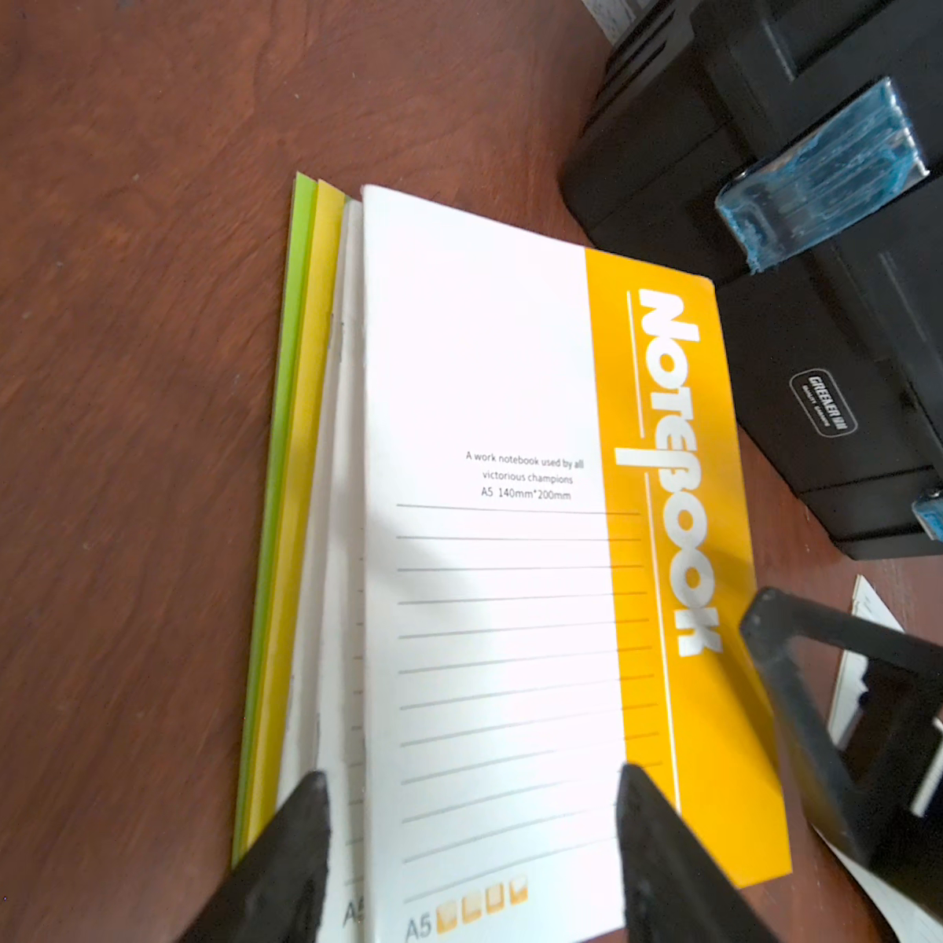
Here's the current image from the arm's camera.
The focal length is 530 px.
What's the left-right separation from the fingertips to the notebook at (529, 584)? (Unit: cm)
1.6 cm to the right, more or less.

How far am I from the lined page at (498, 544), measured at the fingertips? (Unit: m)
Roughly 0.083 m.

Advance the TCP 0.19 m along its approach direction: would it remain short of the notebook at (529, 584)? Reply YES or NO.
NO

